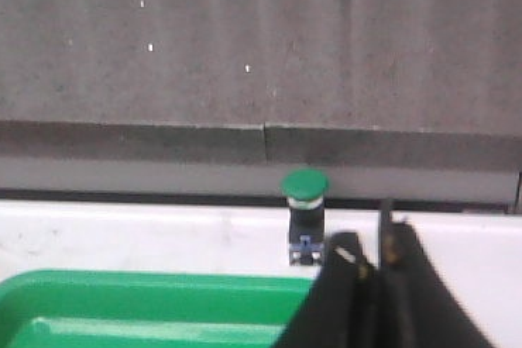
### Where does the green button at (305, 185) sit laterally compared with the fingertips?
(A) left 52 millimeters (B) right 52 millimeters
(A) left 52 millimeters

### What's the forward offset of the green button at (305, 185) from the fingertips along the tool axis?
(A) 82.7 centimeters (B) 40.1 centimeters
(B) 40.1 centimeters

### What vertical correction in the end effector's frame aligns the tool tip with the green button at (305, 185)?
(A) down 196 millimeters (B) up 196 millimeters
(A) down 196 millimeters

